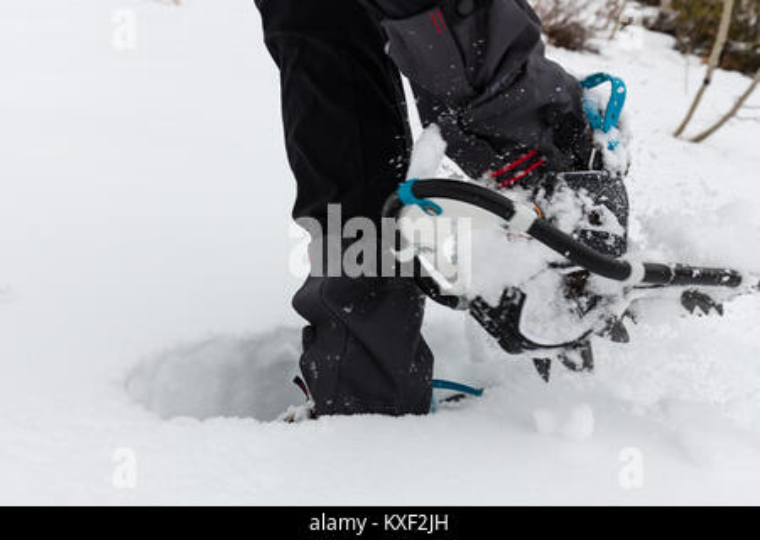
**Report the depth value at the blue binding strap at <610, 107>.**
1.64 m

